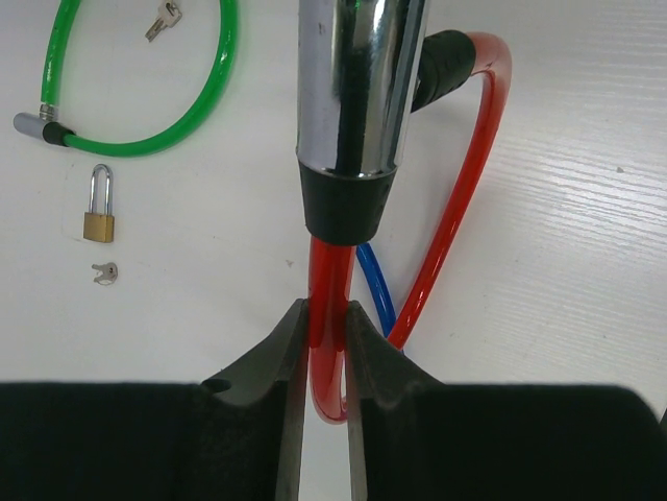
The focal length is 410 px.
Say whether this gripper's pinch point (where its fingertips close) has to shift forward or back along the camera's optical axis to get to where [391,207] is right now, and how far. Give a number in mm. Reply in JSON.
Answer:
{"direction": "forward", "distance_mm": 140}

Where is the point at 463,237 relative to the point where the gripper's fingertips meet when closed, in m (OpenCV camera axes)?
(0.090, -0.031, 0.125)

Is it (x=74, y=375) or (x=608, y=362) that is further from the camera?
(x=74, y=375)

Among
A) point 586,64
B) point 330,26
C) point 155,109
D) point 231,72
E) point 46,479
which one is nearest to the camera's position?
point 46,479

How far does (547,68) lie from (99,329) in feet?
1.481

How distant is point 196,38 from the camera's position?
329 mm

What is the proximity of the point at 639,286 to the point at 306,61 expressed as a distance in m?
0.257

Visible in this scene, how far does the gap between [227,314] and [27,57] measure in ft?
1.089

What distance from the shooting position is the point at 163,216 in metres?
0.365

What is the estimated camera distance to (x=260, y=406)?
5.0 cm

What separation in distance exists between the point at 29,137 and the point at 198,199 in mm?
223

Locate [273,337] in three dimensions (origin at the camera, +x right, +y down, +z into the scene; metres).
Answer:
(-0.016, 0.021, 0.104)

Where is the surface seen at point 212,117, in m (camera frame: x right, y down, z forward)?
(-0.103, -0.114, 0.333)

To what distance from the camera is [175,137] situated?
340mm

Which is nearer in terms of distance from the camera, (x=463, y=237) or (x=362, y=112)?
(x=362, y=112)

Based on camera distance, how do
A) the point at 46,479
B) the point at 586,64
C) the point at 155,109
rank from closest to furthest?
the point at 46,479 < the point at 586,64 < the point at 155,109

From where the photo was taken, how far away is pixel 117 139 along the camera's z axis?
37.3cm

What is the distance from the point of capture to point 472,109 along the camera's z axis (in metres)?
0.262

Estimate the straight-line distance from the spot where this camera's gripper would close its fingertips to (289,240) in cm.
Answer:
17.9

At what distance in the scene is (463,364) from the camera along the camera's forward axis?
11.25 inches

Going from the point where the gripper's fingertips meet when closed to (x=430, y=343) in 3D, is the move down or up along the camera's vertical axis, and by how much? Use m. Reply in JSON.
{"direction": "down", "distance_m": 0.045}

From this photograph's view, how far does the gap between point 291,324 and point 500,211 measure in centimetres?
19.8

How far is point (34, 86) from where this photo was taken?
1.320ft

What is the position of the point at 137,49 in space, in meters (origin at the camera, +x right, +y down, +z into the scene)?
(-0.175, -0.181, 0.352)

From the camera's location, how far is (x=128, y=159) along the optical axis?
1.216 ft

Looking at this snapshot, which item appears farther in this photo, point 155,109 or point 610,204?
point 155,109

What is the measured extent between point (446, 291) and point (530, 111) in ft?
0.419
